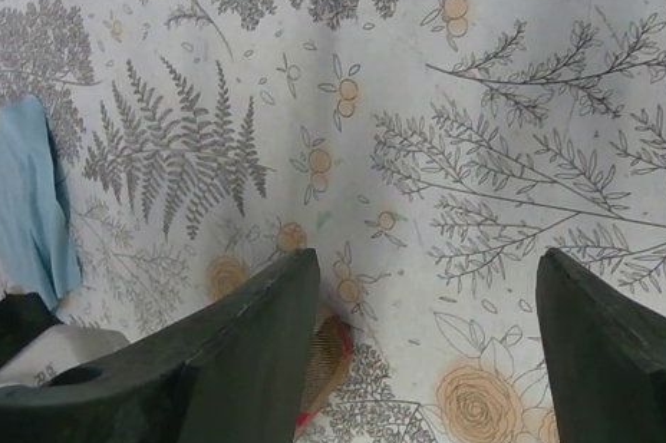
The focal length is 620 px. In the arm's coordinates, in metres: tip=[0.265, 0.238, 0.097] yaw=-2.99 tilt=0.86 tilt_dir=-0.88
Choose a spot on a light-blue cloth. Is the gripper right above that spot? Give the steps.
Light-blue cloth: pixel (17, 201)
Where the gripper would land: (558, 197)
Offset right in the picture: about -0.382 m
Offset up in the picture: about -0.037 m
Picture right, in the arm's axes = (cos(yaw), sin(yaw)) = (cos(-2.99), sin(-2.99)) = (-0.989, -0.151)
Picture up, in the arm's axes = (-sin(yaw), cos(yaw)) = (0.151, -0.989)
Move = offset right * picture right + offset up * picture up = -0.382 * (-0.989, -0.151) + (-0.037) * (0.151, -0.989) = (0.372, 0.094) m
Goal = tip + move = (0.265, 0.238) + (0.372, 0.094) = (0.637, 0.332) m
Distance to move = sqrt(0.372^2 + 0.094^2) = 0.384 m
Lined up (within 0.02 m)? 0.384 >= 0.02, so no
